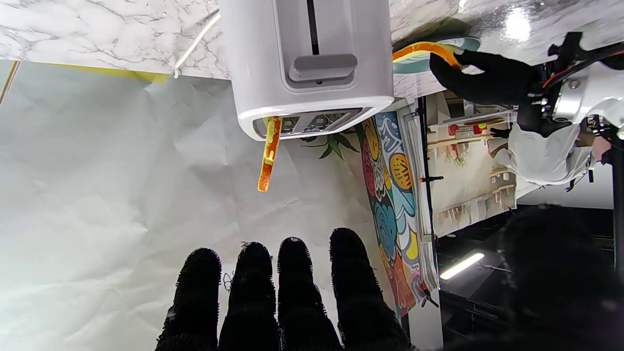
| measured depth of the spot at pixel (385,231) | 1.24 m |
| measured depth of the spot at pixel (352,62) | 0.18 m |
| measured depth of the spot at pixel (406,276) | 1.29 m |
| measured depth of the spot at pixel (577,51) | 0.36 m |
